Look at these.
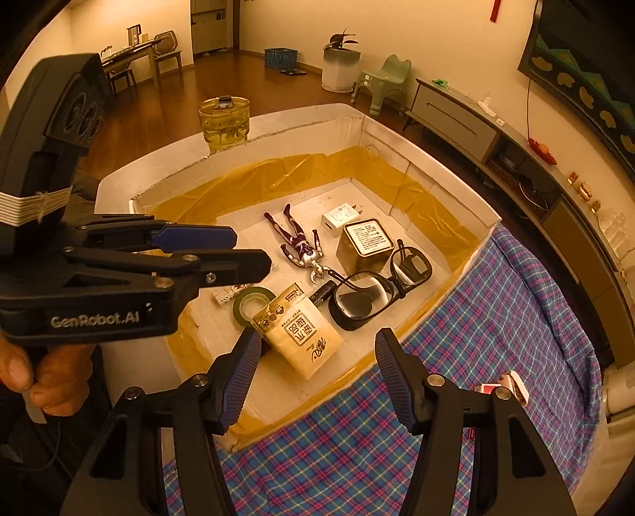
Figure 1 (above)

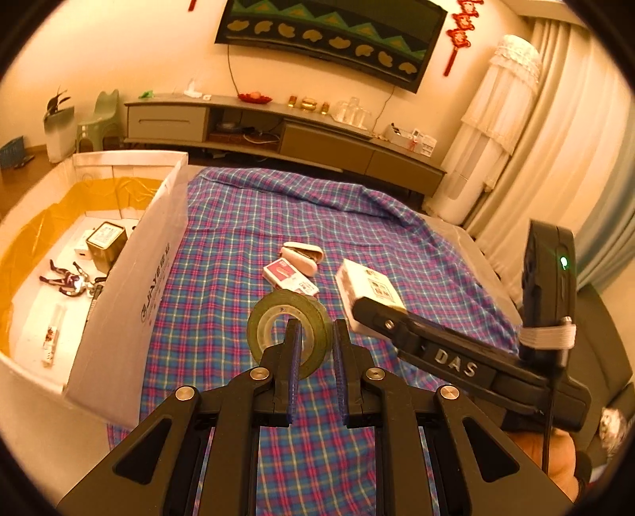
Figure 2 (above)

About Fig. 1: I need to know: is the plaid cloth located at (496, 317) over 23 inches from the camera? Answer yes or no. No
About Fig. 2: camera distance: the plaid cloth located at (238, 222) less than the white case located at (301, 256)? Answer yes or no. No
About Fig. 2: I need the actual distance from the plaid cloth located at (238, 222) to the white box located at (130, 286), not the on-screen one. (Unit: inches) roughly 9.8 inches
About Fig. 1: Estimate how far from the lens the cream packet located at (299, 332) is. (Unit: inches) It's roughly 8.3 inches from the lens.
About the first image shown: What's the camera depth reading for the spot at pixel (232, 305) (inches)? 10.1 inches, roughly.
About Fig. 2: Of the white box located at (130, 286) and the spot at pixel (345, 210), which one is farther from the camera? That's the spot at pixel (345, 210).
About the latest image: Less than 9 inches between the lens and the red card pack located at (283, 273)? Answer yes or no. No
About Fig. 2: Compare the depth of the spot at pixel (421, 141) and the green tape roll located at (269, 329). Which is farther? The spot at pixel (421, 141) lies farther out.
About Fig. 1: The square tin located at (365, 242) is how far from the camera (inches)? 10.1 inches, roughly.
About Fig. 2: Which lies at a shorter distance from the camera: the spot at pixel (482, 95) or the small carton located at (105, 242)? The small carton located at (105, 242) is closest.
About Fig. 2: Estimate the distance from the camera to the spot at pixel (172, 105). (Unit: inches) Depth: 42.6 inches.
